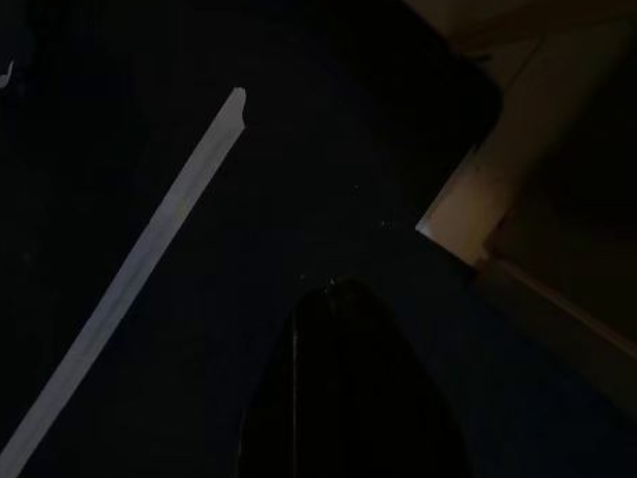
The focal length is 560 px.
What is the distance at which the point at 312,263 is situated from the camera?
2.172ft

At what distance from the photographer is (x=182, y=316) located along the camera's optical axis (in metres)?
0.630

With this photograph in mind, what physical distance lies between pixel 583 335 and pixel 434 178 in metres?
0.234

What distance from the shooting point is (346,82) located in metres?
0.606

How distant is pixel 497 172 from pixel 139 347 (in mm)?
484

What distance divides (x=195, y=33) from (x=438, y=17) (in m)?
0.272

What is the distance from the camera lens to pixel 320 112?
0.607m

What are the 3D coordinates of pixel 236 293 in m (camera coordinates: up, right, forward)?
(-0.061, -0.095, 0.642)

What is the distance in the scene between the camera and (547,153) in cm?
72.6

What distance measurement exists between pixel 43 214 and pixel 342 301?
0.543 metres

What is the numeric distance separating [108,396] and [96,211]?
220mm

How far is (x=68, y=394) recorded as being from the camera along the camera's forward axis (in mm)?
627

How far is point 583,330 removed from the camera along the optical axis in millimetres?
576

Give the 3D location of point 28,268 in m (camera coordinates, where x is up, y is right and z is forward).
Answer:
(-0.030, -0.302, 0.566)

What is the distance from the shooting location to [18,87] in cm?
51.2

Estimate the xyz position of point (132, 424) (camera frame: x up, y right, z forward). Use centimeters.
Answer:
(-21.8, -22.0, 65.9)

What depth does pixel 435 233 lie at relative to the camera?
2.327 feet

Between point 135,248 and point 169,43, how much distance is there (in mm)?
217

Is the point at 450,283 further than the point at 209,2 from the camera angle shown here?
Yes
